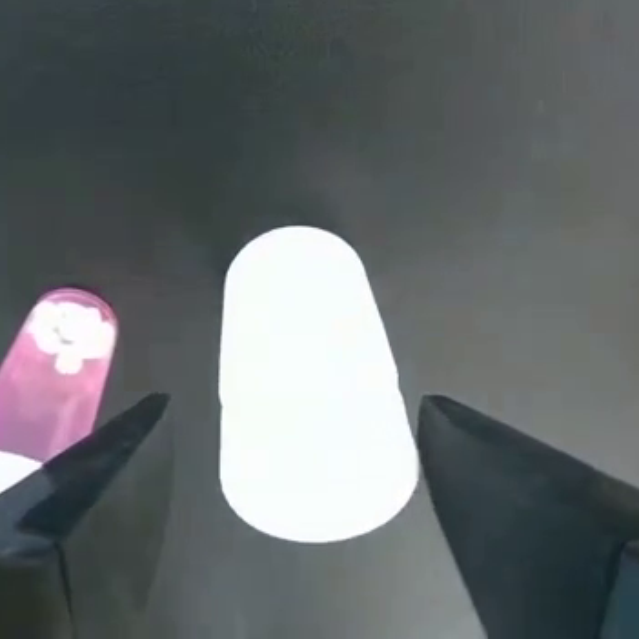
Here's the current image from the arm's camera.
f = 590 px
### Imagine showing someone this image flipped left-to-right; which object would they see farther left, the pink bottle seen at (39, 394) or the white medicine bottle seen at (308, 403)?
the white medicine bottle

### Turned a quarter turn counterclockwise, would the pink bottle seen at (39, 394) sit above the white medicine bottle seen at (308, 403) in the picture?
no

